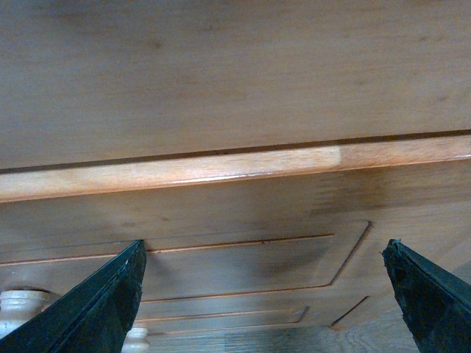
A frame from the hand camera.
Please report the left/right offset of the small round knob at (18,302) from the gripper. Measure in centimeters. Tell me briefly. From here, 10 cm left.
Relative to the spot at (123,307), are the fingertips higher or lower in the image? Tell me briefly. The fingertips are higher in the image.
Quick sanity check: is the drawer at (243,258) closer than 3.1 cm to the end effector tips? yes
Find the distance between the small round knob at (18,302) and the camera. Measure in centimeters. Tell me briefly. 12 cm from the camera.
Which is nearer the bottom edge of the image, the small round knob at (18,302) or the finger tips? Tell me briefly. The small round knob at (18,302) is closer to the bottom edge than the finger tips.
